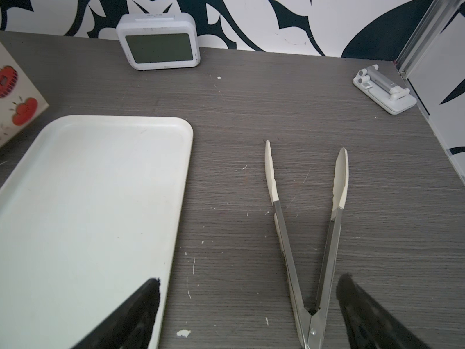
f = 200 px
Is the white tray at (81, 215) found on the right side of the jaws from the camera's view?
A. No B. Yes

A.

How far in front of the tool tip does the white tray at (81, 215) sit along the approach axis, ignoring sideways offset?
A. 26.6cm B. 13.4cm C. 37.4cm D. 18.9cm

B.

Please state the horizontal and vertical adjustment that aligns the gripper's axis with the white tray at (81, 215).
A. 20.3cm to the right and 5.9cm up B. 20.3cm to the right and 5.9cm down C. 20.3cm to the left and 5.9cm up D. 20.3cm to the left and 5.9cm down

D.

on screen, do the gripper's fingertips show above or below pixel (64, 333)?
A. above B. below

A.

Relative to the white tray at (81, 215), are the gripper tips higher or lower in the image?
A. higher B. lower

B.

